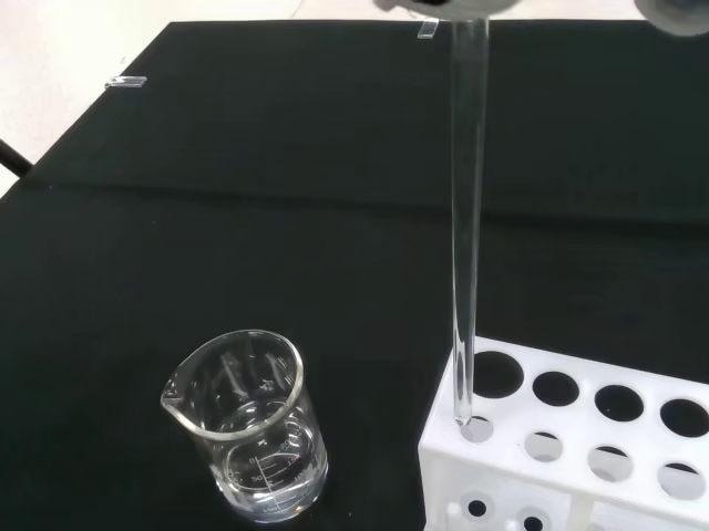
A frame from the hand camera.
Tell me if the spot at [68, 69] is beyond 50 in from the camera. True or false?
True.
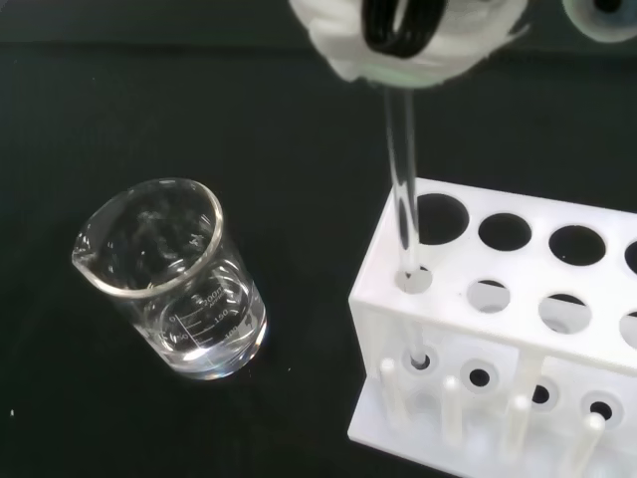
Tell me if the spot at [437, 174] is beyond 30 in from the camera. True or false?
False.
